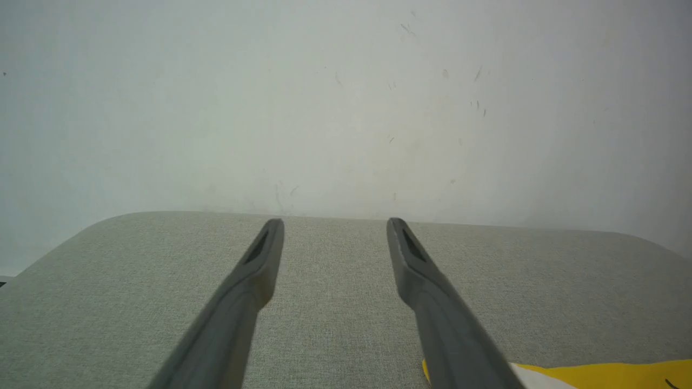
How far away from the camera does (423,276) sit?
7.5 cm

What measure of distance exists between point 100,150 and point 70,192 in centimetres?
15.0

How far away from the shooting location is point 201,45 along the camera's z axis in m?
0.467

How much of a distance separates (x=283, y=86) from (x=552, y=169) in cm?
61.2

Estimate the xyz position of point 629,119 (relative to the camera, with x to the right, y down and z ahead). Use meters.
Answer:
(0.616, -0.152, 0.545)

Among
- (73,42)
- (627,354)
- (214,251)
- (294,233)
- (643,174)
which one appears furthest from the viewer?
(643,174)

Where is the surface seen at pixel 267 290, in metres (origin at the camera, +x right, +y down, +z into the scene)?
(-0.024, 0.032, 0.082)

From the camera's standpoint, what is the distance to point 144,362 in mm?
206

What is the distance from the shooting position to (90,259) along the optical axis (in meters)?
0.322

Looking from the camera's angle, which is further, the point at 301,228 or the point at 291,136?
the point at 291,136

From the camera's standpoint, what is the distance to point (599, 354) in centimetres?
23.6

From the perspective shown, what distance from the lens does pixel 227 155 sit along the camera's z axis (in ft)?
1.817

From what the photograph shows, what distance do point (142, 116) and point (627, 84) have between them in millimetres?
987

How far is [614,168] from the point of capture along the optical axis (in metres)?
0.593

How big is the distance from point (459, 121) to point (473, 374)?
1.825 feet

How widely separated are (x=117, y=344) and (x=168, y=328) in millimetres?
41

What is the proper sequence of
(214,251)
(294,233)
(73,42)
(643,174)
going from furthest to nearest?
(643,174)
(73,42)
(294,233)
(214,251)

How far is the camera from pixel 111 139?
0.530m

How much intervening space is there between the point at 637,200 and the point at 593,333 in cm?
62.1

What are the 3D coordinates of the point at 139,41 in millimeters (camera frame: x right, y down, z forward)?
(-374, -267, 460)

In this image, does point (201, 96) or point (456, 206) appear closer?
point (201, 96)

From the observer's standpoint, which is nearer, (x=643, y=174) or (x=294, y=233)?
(x=294, y=233)

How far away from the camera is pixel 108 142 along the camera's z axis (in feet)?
1.747
